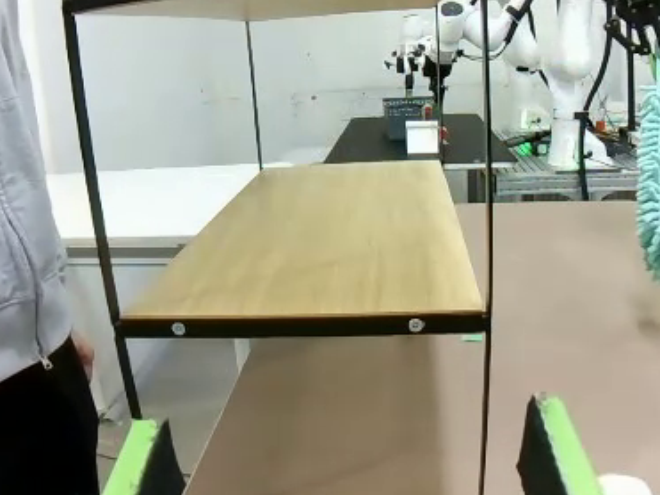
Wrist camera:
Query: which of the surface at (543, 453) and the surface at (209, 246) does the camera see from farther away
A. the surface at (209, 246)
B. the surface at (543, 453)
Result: A.
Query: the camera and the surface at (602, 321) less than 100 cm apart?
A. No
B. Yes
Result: B.
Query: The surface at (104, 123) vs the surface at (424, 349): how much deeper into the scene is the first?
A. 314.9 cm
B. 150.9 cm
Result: B.
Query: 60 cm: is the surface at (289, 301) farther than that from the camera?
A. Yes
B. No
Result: B.
